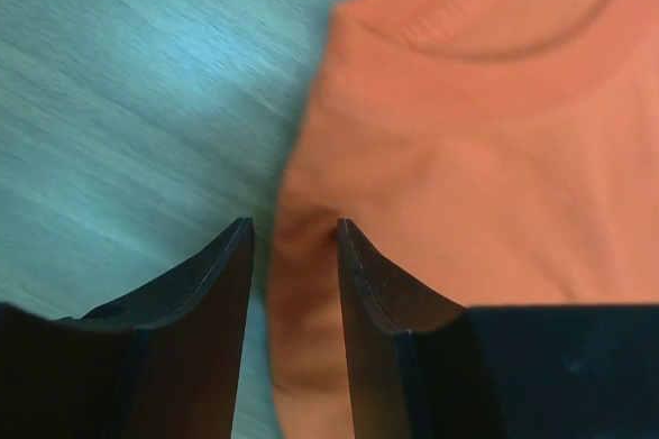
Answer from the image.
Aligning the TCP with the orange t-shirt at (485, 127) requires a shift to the right.
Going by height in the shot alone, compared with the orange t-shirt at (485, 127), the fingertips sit lower.
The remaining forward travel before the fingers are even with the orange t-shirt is 37 millimeters.
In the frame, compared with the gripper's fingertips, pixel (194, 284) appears lower.
